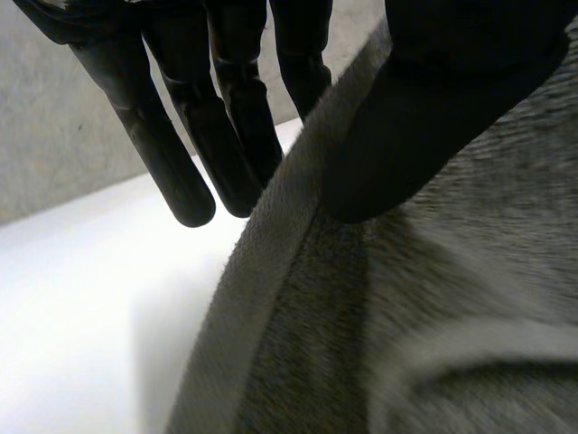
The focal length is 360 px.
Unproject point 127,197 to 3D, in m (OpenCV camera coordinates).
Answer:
(-0.230, -0.032, 0.502)

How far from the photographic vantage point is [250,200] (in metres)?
0.133

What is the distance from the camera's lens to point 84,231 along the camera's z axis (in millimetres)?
421

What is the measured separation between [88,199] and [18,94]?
169 millimetres

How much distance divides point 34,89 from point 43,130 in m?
0.058

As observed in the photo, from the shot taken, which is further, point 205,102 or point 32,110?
point 32,110

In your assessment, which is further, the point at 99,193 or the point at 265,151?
the point at 99,193

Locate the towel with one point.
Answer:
[405, 316]

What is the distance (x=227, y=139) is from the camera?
0.130 m

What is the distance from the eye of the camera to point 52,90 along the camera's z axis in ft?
1.680

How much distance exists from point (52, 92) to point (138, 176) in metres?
0.167

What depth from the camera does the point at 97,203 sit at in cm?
51.1

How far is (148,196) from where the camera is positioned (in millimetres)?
480

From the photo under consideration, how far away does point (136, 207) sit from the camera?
0.454 metres

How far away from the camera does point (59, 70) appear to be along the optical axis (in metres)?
0.509

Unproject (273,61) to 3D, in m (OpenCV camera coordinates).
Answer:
(-0.031, -0.291, 0.650)
